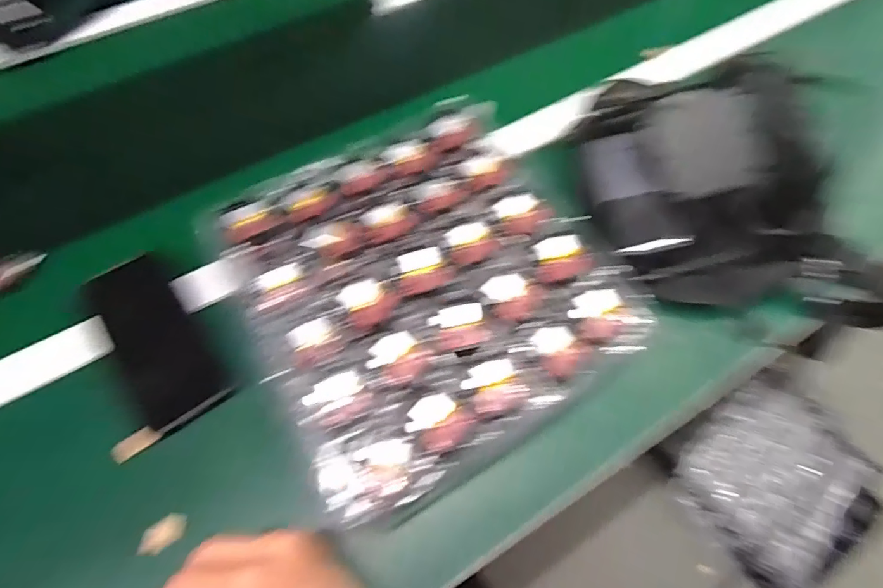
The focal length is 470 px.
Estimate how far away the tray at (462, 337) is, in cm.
39.3
